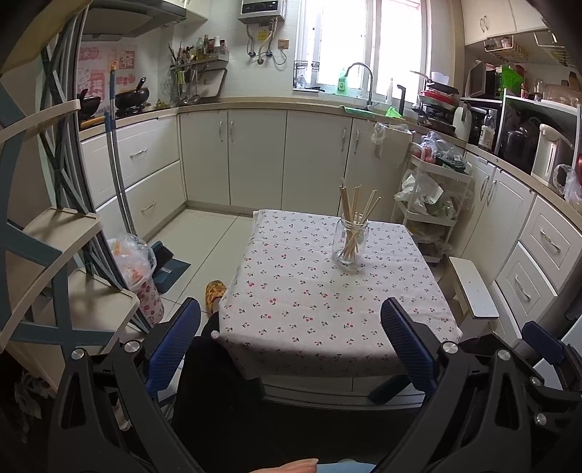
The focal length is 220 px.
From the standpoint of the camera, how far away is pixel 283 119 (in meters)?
1.171

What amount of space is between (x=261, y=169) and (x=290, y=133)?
0.299m

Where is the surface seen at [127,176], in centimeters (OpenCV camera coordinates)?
(-87.0, -32.4, 94.5)

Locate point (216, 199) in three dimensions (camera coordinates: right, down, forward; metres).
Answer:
(-0.534, -0.269, 1.559)

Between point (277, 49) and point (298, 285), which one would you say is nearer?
point (298, 285)

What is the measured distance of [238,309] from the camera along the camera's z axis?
0.415 meters

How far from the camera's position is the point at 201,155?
1.373 meters

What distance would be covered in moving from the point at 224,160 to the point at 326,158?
656mm

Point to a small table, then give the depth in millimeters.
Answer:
(291, 306), 440 millimeters

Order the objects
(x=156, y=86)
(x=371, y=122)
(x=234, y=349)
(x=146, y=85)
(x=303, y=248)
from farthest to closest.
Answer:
(x=156, y=86) → (x=146, y=85) → (x=371, y=122) → (x=303, y=248) → (x=234, y=349)

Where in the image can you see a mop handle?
(116, 170)

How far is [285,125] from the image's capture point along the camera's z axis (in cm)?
118.9

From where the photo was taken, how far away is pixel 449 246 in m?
1.120

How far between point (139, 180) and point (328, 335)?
4.117 ft

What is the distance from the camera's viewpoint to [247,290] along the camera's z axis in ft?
1.519

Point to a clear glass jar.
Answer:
(350, 244)

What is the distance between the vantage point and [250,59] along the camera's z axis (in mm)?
1385

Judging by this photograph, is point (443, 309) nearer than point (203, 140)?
Yes

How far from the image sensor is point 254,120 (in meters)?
1.197

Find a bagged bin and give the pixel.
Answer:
(140, 277)

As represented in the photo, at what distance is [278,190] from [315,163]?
0.307m
